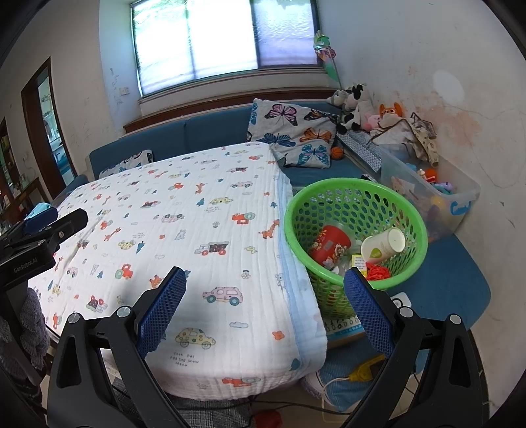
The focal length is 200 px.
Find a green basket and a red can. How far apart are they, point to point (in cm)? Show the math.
Green basket: at (364, 205), depth ≈ 43.4 cm
Red can: at (333, 239), depth ≈ 40.5 cm
Offset in the image plane ≈ 11.5 cm
Depth offset = 43.4 − 40.5 = 2.9 cm
Straight-line distance = √(offset in the image plane² + depth offset²) = √(11.5² + 2.9²) = 11.9 cm
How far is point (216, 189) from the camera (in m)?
0.47
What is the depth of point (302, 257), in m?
0.28
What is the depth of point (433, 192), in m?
0.46
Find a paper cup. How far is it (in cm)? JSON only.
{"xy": [378, 247], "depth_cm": 35.4}
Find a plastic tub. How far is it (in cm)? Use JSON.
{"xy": [433, 207], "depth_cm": 50.4}
